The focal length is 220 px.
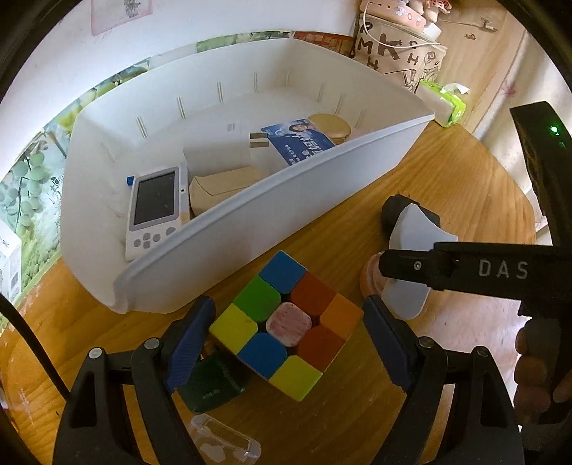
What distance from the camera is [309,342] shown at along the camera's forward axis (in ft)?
0.30

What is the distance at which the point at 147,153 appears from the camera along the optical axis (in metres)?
0.21

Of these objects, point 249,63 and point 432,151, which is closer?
point 249,63

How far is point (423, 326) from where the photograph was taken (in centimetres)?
15.0

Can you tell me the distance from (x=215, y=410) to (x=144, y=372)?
0.305 feet

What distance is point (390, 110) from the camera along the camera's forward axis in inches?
7.95

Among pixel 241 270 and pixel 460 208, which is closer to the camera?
pixel 241 270

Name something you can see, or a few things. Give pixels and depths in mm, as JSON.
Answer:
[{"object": "puzzle cube", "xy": [286, 331], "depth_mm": 93}]

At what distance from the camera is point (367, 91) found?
0.21 m

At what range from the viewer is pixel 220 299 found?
14.9 cm

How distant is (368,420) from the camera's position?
0.371 feet

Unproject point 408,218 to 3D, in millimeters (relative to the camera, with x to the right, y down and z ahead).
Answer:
(91, -16, 146)

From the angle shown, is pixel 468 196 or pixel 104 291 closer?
pixel 104 291

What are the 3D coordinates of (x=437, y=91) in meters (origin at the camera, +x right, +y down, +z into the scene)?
(0.299, -0.293, 0.284)

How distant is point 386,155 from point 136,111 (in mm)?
283

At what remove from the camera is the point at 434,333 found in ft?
0.48

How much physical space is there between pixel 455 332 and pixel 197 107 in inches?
15.78

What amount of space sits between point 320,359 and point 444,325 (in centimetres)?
14.4
